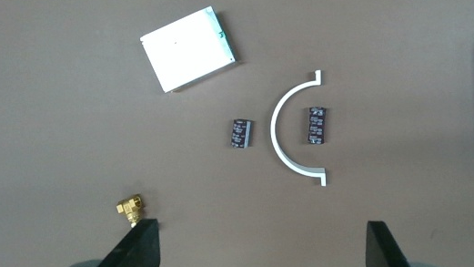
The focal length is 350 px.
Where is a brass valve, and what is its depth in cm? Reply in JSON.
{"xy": [129, 207], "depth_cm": 61.5}
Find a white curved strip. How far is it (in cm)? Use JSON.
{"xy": [313, 171], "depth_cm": 61.4}
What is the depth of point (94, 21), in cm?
61.3
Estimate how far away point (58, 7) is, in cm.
61.2
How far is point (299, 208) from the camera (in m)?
0.638
